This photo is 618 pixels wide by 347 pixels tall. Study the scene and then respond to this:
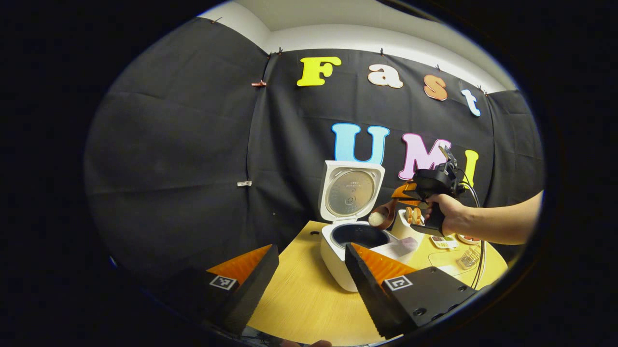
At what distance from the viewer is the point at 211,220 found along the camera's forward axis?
0.659m

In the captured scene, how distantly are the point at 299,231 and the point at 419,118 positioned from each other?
3.720 ft

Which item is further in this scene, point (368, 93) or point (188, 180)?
point (368, 93)

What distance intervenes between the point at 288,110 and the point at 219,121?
424 mm

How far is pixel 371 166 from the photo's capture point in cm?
51.1

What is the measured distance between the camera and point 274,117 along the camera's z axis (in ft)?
2.930

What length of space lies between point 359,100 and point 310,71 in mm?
414

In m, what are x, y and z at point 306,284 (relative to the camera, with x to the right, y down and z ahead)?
(-0.011, 0.389, 0.380)

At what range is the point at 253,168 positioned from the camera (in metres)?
0.924

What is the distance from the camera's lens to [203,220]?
0.608m

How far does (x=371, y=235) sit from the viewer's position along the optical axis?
0.540 m

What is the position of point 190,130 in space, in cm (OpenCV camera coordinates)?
(-53.1, -23.4, 50.9)

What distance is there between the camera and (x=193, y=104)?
1.571 feet

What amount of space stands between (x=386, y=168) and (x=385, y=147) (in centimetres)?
13.4

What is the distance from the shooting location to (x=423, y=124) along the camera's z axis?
705 mm

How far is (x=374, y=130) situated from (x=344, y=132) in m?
0.175

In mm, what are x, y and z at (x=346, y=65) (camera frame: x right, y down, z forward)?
(241, -843, 754)

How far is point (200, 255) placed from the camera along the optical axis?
1.816 ft

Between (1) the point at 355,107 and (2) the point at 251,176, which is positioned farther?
(2) the point at 251,176

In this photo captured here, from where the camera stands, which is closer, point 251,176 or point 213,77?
point 213,77

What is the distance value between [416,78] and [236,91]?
1.179 m
